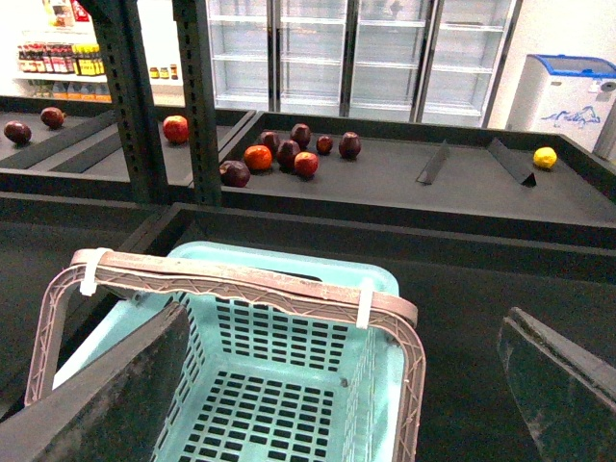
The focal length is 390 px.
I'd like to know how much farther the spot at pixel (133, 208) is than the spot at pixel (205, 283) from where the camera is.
573 mm

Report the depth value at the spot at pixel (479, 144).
1487 mm

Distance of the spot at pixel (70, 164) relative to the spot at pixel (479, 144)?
1452 mm

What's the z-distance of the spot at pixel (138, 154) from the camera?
826 mm

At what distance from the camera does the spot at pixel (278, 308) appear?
276 mm

